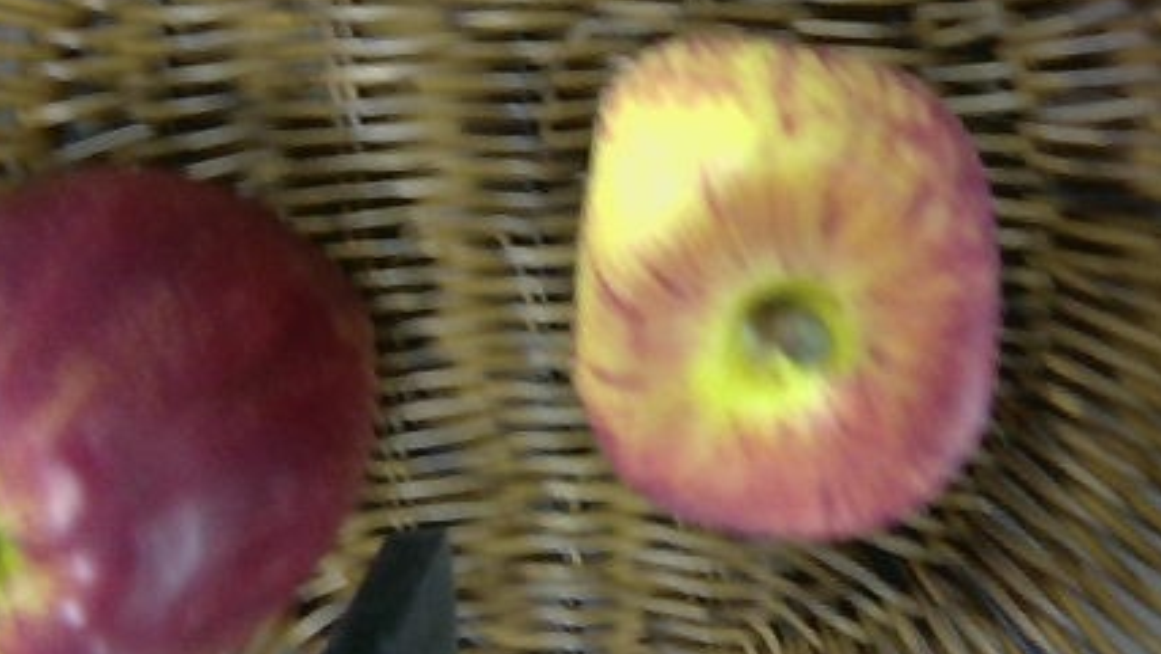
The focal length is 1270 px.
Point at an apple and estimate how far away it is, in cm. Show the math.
Location: (788, 291)
Opposite edges: (771, 534), (806, 47)
Size in pixels = √((806 - 771)² + (534 - 47)²) = 488 px
True size ≈ 7.4 cm
Depth = focal length · true size / size in pixels = 1270 · 7.4 / 488 = 19.3 cm
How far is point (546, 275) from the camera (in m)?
0.239
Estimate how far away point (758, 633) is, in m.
0.254
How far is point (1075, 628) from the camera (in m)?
0.239
